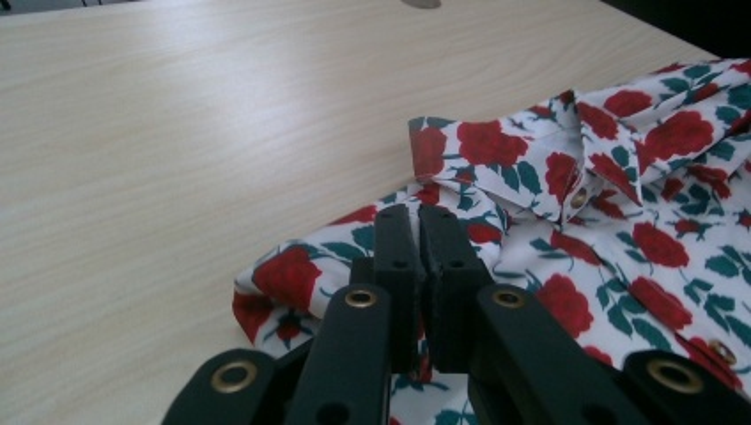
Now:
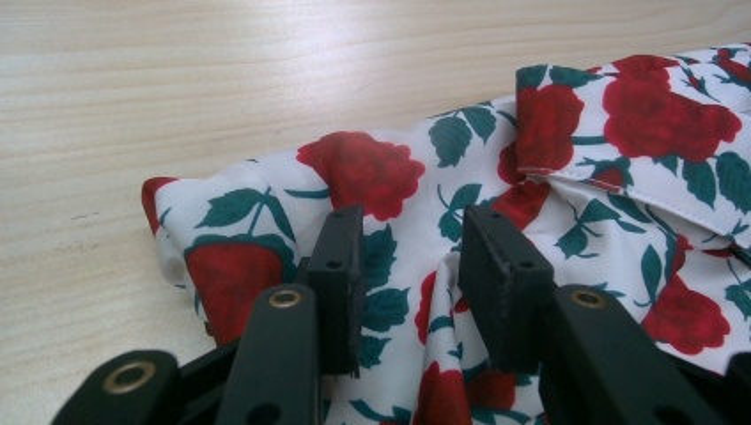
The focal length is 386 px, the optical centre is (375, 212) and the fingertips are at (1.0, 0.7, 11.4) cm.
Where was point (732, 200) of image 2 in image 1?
[528, 188]
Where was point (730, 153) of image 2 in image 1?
[524, 161]
